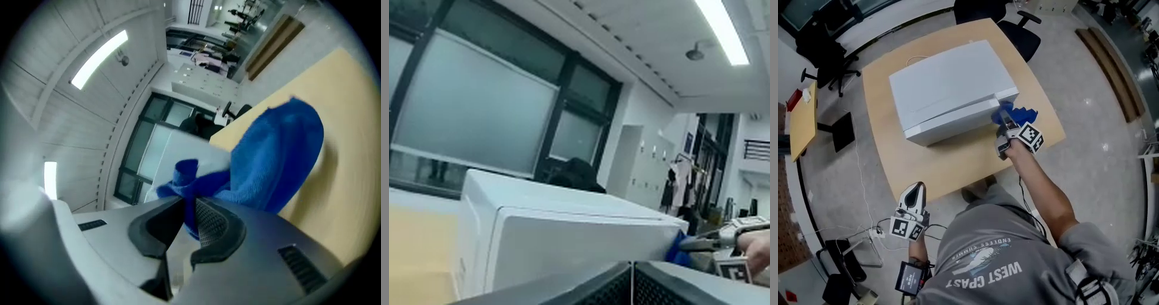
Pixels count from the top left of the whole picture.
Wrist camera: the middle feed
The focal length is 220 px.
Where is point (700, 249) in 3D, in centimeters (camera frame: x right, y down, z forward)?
(22.6, 19.2, 34.9)

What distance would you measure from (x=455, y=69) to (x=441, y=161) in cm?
99.8

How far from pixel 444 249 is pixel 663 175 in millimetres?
3121

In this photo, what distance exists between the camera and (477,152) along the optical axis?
250.0 cm

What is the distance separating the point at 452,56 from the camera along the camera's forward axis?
222.1 cm

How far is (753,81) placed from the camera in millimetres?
2437

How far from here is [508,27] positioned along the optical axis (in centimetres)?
254.8

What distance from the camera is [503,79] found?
8.438ft

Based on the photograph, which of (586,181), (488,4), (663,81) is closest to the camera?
(586,181)

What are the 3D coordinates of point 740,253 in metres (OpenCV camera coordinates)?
(0.262, 0.175, 0.274)

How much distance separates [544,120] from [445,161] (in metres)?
1.28

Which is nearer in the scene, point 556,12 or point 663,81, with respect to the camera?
point 556,12

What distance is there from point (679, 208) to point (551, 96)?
318.5 cm

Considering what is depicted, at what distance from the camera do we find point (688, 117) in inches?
170.00

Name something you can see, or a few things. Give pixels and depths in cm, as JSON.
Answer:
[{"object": "cloth", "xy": [680, 248], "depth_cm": 38.3}, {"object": "microwave", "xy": [551, 237], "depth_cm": 25.9}]

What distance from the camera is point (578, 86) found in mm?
3221

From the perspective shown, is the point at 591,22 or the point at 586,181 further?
the point at 591,22

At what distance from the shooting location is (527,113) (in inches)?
109.61
